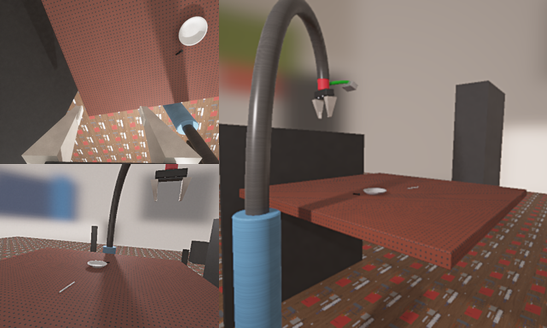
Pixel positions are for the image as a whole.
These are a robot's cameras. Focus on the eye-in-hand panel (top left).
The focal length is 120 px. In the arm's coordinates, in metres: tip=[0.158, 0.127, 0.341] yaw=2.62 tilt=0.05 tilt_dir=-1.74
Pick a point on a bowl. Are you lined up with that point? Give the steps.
Bowl: at (193, 31)
Going straight down, the gripper lands at: (112, 55)
Offset right in the image: about 0.238 m
Offset up in the image: about 0.076 m
Image right, in the arm's axes = (cos(yaw), sin(yaw)) = (cos(2.62), sin(2.62)) = (-0.867, 0.498)
Image up, in the arm's axes = (-sin(yaw), cos(yaw)) = (-0.498, -0.867)
Move = offset right * image right + offset up * image up = 0.238 * (-0.867, 0.498) + 0.076 * (-0.498, -0.867) = (-0.244, 0.053) m
New position = tip + move = (0.158, 0.127) + (-0.244, 0.053) = (-0.086, 0.180) m
Length of the move = sqrt((-0.244)^2 + 0.053^2) = 0.250 m
Lined up (within 0.02 m)? 0.250 >= 0.02, so no
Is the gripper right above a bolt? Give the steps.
Bolt: at (179, 52)
Going straight down, the gripper lands at: (112, 55)
Offset right in the image: about 0.213 m
Offset up in the image: about 0.013 m
Image right, in the arm's axes = (cos(yaw), sin(yaw)) = (cos(2.62), sin(2.62)) = (-0.867, 0.498)
Image up, in the arm's axes = (-sin(yaw), cos(yaw)) = (-0.498, -0.867)
Move = offset right * image right + offset up * image up = 0.213 * (-0.867, 0.498) + 0.013 * (-0.498, -0.867) = (-0.191, 0.095) m
New position = tip + move = (0.158, 0.127) + (-0.191, 0.095) = (-0.033, 0.222) m
Length of the move = sqrt((-0.191)^2 + 0.095^2) = 0.213 m
Lined up (within 0.02 m)? 0.213 >= 0.02, so no
